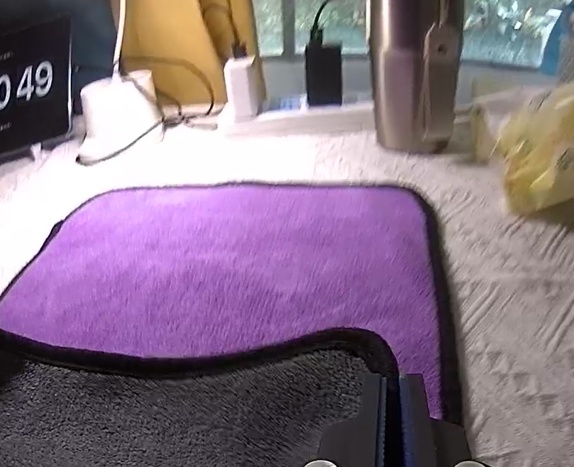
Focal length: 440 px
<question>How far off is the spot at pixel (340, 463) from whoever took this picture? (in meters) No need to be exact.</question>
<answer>Its depth is about 0.08 meters.</answer>
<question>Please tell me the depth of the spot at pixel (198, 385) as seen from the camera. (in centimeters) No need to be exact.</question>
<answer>16 centimeters from the camera.</answer>
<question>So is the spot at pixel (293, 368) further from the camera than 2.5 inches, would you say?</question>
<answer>Yes</answer>
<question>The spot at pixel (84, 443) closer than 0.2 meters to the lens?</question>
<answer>Yes</answer>
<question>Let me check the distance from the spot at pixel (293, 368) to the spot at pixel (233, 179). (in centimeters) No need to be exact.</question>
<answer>That's roughly 25 centimeters.</answer>
